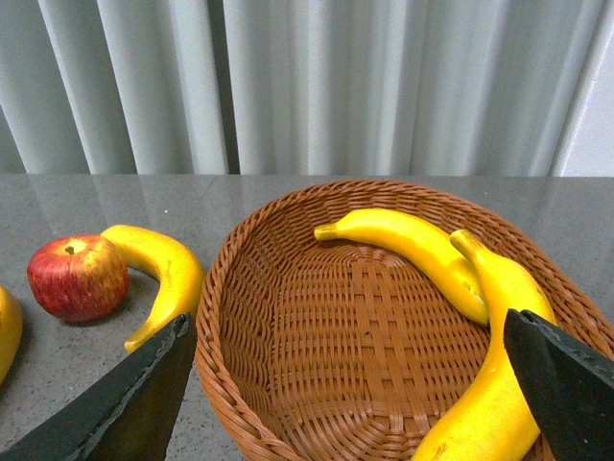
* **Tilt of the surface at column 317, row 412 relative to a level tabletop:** 2 deg
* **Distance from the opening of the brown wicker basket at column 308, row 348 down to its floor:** 5.8 centimeters
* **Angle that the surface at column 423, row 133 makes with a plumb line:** 4 deg
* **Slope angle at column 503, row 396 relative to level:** 9 deg
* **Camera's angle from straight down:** 61 deg
